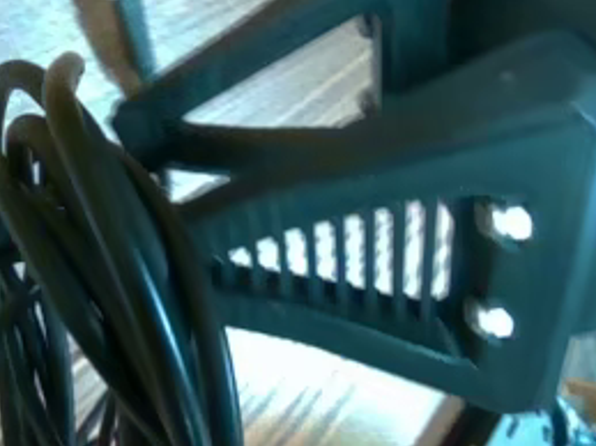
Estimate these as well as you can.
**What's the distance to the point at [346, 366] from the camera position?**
14.5 in

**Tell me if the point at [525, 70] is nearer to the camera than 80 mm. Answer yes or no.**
no

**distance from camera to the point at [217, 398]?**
3.4 in

